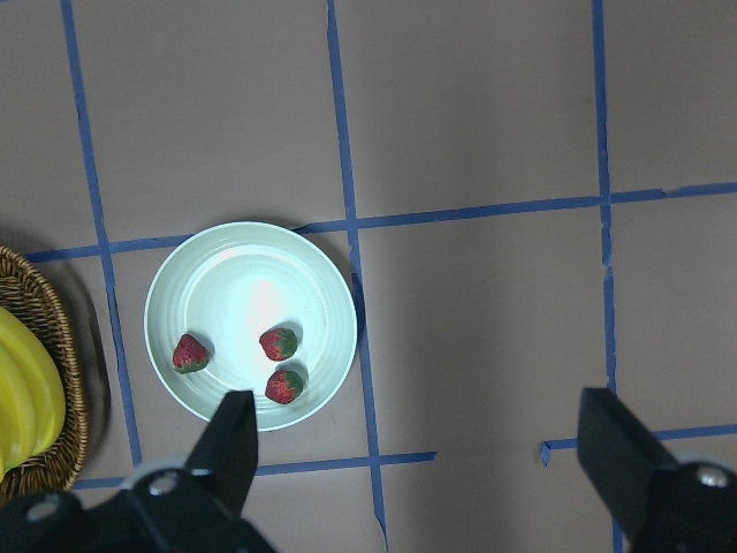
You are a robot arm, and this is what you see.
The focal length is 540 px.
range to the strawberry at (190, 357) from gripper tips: 38.5 centimeters
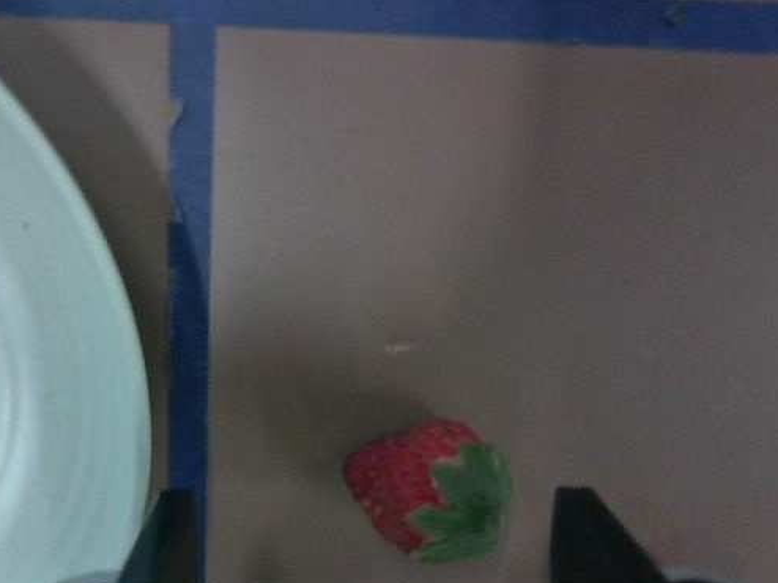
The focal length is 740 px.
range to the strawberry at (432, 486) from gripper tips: 1.6 centimeters
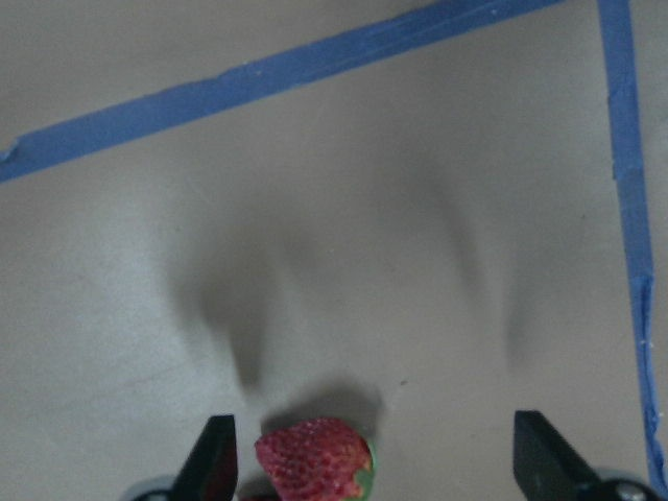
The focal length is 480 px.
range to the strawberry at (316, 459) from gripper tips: 2.2 centimeters
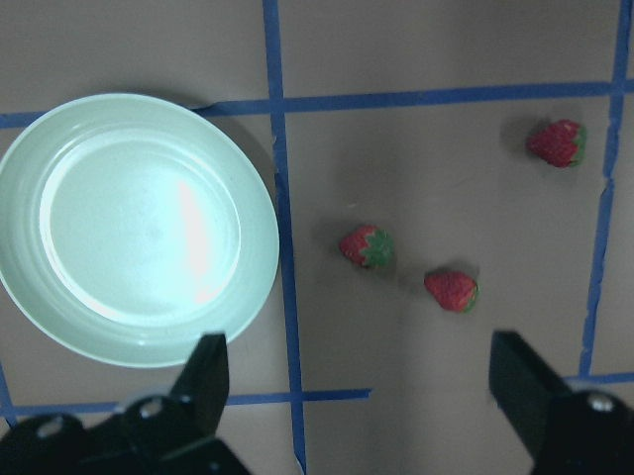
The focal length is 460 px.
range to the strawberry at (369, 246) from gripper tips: 16.2 centimeters
